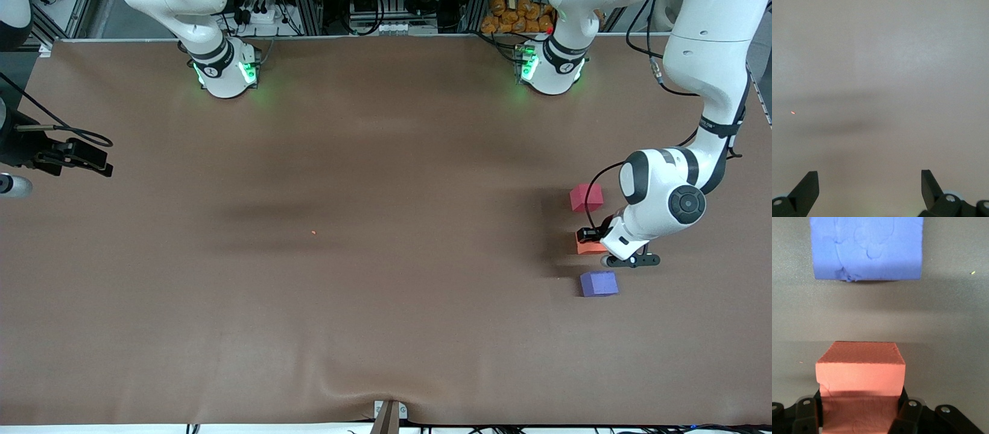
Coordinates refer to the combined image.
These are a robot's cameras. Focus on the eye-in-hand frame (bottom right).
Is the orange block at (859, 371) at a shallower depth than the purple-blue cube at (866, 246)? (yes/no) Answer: no
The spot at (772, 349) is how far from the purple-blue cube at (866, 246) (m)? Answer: about 0.144 m
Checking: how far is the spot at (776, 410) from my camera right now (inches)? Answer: about 4.0 in
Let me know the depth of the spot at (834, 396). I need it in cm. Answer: about 12.1 cm
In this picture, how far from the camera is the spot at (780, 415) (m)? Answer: about 0.103 m
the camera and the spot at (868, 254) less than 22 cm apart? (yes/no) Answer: yes
